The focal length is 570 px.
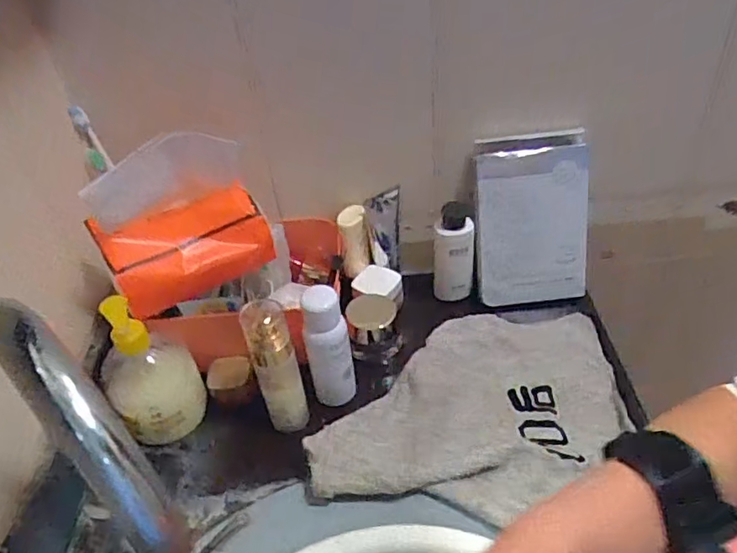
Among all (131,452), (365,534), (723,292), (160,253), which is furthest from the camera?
(723,292)

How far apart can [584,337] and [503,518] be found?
246 mm

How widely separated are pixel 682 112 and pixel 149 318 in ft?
1.981

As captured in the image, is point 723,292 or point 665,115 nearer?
point 665,115

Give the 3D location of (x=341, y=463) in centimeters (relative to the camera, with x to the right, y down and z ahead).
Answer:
(-2.4, 16.8, 51.7)

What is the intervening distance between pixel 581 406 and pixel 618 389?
0.152ft

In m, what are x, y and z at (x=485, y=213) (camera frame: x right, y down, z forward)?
(0.135, -0.074, 0.661)

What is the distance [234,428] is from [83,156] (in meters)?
0.335

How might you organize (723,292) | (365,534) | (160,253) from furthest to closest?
1. (723,292)
2. (160,253)
3. (365,534)

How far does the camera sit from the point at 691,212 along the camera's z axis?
722mm

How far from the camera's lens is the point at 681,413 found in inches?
12.58

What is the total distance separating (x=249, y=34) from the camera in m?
0.596

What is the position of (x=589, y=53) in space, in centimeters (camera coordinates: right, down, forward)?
(20.9, -21.1, 53.5)

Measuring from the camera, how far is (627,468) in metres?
0.293

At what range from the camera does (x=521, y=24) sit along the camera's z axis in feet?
1.511

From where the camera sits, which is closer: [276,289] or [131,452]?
[131,452]

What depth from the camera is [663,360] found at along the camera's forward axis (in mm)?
846

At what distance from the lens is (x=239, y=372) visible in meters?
0.612

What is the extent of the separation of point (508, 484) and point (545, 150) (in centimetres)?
35.7

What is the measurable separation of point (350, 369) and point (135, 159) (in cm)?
29.4

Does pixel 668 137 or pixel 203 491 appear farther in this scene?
pixel 668 137

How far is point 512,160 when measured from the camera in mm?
639

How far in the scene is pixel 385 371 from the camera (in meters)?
0.655
